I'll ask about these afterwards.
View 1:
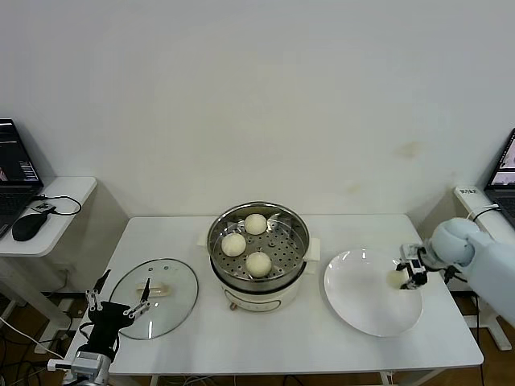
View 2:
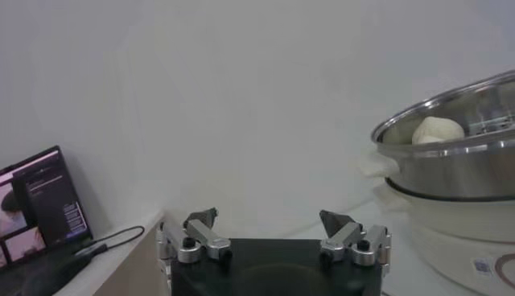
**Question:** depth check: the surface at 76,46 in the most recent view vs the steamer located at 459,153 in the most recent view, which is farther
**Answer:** The surface at 76,46 in the most recent view is the more distant one.

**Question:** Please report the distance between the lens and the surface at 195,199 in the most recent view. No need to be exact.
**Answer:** About 69 cm from the camera.

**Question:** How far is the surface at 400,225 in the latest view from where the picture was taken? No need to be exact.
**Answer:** The depth is 53 cm.

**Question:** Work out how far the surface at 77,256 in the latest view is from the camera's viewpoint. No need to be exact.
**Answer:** Its depth is about 49 cm.

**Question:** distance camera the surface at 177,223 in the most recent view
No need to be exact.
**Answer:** About 70 cm from the camera.

